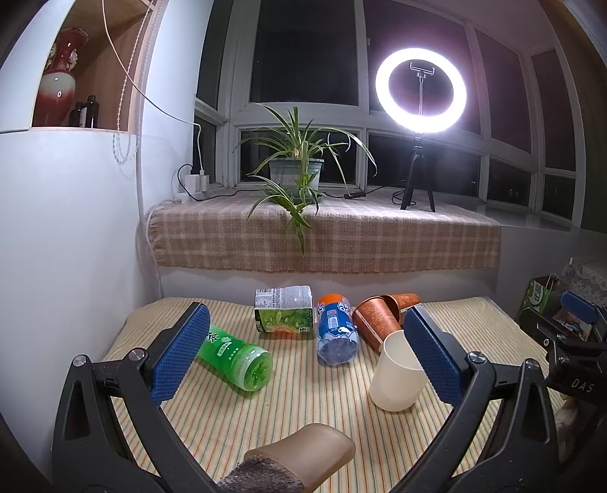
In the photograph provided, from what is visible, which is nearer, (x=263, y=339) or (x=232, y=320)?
(x=263, y=339)

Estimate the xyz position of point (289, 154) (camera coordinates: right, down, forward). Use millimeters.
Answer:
(-35, -208, 539)

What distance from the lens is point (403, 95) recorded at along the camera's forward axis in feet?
1.685

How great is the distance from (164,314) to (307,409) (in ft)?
1.135

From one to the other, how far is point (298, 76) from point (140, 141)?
983 mm

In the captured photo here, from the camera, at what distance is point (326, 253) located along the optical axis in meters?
0.499

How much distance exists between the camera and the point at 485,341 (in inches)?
12.86

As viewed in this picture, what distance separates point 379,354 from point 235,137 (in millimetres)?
1162

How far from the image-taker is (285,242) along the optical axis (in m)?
0.489

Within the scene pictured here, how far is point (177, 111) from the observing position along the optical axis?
0.558m

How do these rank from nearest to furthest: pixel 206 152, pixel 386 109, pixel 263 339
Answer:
pixel 263 339, pixel 386 109, pixel 206 152

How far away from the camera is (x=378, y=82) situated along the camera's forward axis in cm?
52.1

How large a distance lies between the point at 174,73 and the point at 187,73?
9.4 cm

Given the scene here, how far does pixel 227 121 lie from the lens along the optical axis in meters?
1.056

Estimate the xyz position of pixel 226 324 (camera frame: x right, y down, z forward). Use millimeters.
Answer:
(-148, 160, 408)

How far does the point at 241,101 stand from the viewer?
1047 millimetres

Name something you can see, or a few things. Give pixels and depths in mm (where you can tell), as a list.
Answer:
- green-labelled clear bottle [239, 360]
- striped tablecloth [235, 421]: 214 mm
- plant [296, 171]
- cream plastic cup [397, 374]: 211 mm
- blue bottle [336, 334]: 309 mm

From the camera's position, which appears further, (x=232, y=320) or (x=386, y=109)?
(x=386, y=109)
